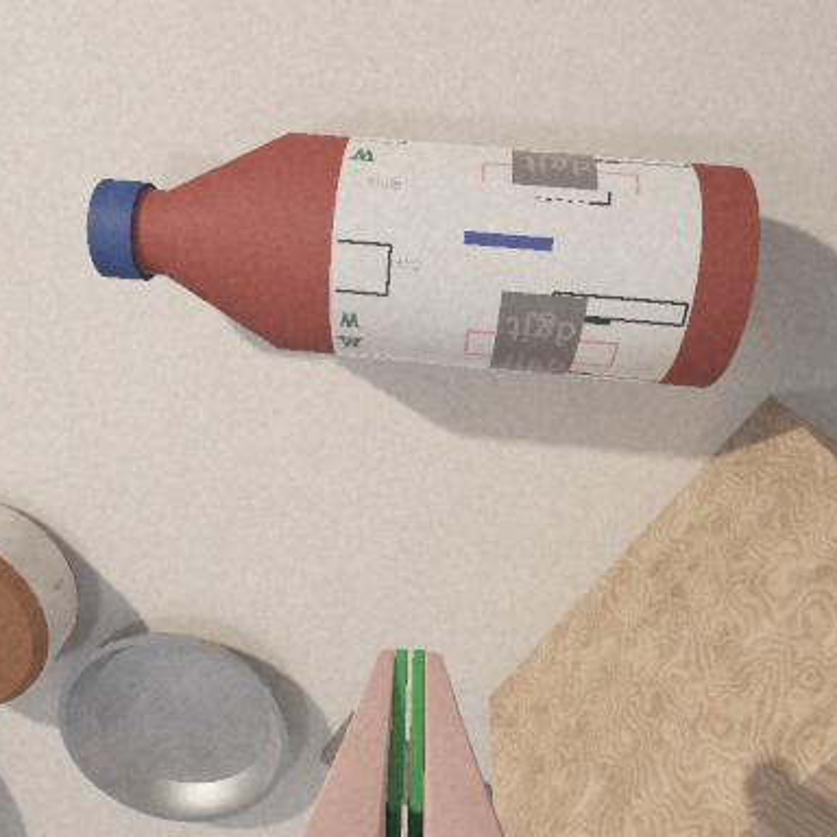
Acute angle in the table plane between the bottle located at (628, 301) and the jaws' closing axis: 3°
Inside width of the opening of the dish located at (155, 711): 94 mm
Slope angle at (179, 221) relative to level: 36°
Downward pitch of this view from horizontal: 68°
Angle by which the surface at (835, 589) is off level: 90°
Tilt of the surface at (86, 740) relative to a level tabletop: 58°
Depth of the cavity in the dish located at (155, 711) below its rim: 12 mm
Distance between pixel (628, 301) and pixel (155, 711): 274 mm
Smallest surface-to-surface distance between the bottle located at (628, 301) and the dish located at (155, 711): 141 mm
